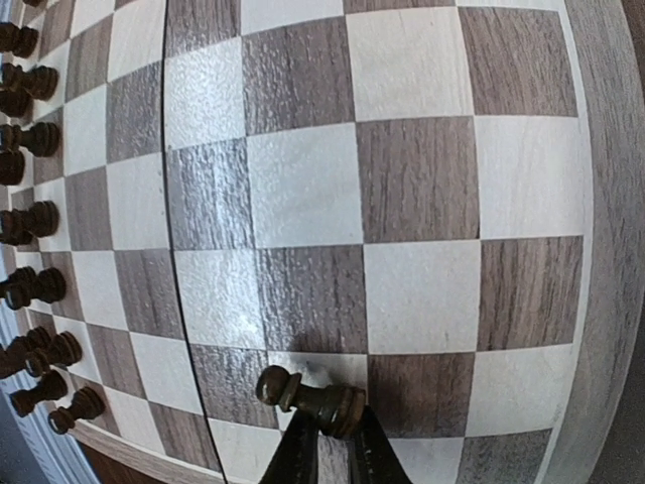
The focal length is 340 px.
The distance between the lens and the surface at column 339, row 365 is 3.6 inches.
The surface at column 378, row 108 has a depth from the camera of 3.1 inches.
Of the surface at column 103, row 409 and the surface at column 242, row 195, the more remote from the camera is the surface at column 103, row 409.
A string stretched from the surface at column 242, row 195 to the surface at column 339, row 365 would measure 2.1 inches.
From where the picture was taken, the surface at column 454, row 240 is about 3.2 inches away.
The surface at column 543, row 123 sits 2.8 inches from the camera.
